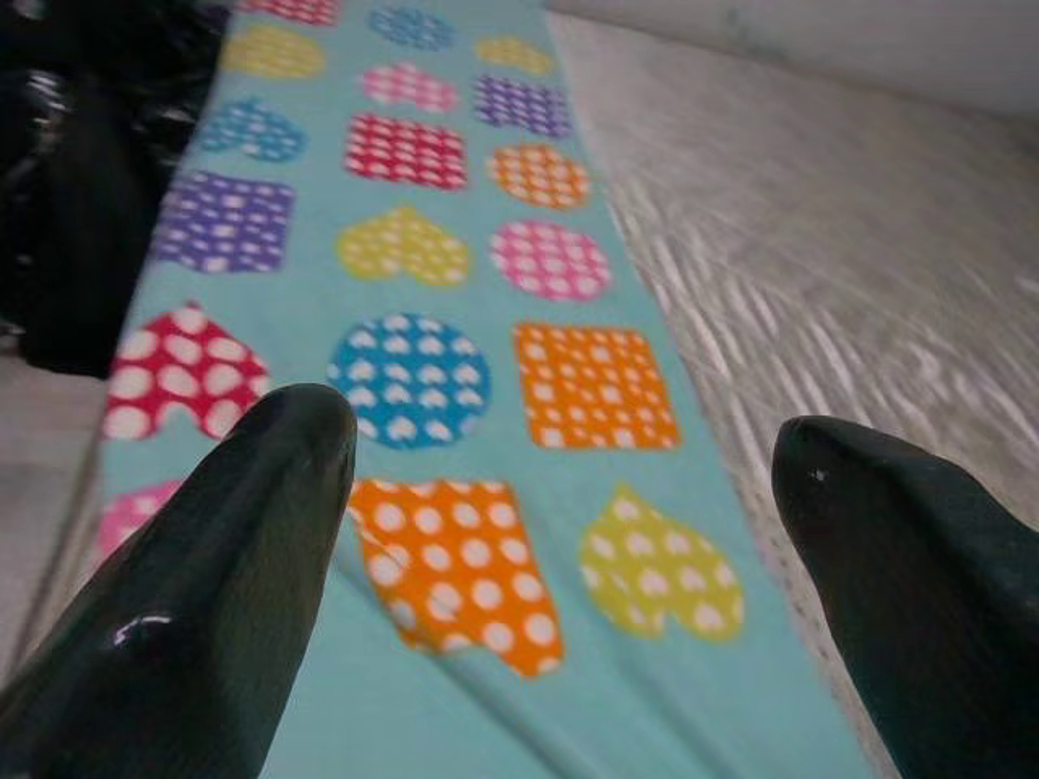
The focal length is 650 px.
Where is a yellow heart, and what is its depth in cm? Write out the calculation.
Position in the image: (651, 568)
Endpoints: (586, 532), (738, 632)
Span in the image = sqrt((738 - 586)^2 + (632 - 532)^2) = 182 px
Physical span ≈ 12.3 cm
Distance from the camera = focal length * physical span / span in the image = 650 * 12.3 / 182 = 43.9 cm
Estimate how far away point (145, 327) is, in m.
0.48
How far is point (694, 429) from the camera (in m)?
0.56
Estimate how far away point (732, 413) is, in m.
0.60
